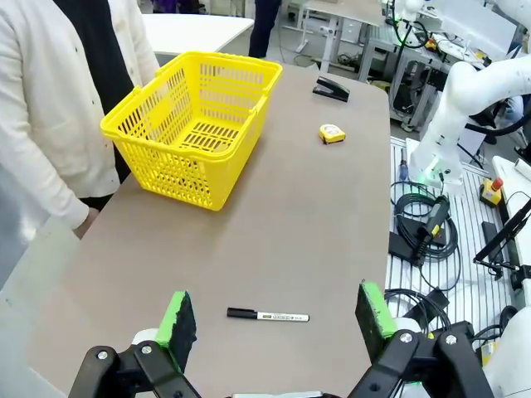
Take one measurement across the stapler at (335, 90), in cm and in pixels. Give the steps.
Actual size ≈ 10.9 cm
Opposite edges: (317, 84), (349, 95)
Apparent size = sqrt((349 - 317)^2 + (95 - 84)^2) = 34 px
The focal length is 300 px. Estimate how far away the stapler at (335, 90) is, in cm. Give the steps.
Depth = focal length * actual size / apparent size = 300 * 10.9 / 34 = 96.2 cm
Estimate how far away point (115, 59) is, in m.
0.556
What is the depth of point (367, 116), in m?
0.878
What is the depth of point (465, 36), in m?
1.682
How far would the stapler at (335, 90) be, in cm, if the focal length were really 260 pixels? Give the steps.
Depth = focal length * actual size / apparent size = 260 * 10.9 / 34 = 83.4 cm
